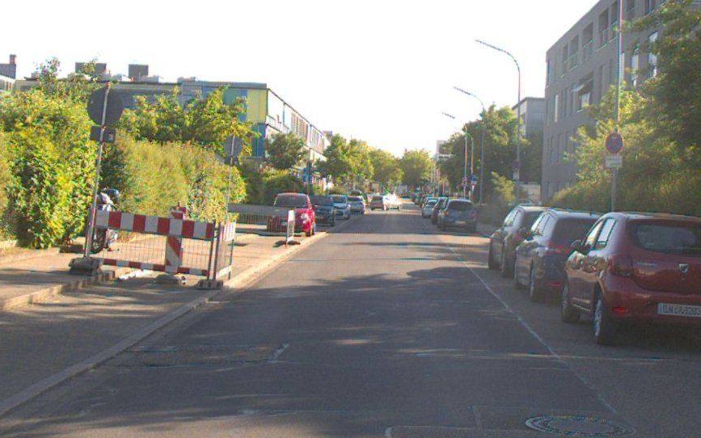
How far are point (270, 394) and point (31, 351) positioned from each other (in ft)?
11.9

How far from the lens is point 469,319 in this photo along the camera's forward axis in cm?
1716

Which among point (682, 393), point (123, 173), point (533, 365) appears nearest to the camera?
point (682, 393)

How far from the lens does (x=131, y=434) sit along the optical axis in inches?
345

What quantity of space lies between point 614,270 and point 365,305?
511 centimetres

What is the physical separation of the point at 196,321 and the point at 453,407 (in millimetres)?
7821

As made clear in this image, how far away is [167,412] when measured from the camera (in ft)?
31.9

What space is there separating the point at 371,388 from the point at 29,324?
234 inches

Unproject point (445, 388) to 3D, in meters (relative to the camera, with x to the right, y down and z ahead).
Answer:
(0.78, 1.33, 10.78)

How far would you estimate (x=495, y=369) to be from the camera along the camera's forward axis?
478 inches

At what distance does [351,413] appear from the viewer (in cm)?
952

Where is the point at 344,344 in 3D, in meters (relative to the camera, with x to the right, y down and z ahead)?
(-0.06, 1.30, 14.18)

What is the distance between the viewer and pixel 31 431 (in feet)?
29.2

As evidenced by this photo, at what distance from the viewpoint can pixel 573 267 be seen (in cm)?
1760

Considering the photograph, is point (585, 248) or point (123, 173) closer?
point (585, 248)

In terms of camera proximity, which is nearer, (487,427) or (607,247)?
(487,427)

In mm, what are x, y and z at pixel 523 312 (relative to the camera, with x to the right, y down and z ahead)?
(2515, 1297, 18942)

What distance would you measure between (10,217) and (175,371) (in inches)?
518

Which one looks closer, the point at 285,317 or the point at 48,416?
the point at 48,416

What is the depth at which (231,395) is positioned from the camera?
1043 cm

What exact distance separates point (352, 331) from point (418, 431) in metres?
6.86

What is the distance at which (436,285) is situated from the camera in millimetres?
23562

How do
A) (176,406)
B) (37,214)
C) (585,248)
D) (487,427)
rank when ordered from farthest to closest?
(37,214), (585,248), (176,406), (487,427)
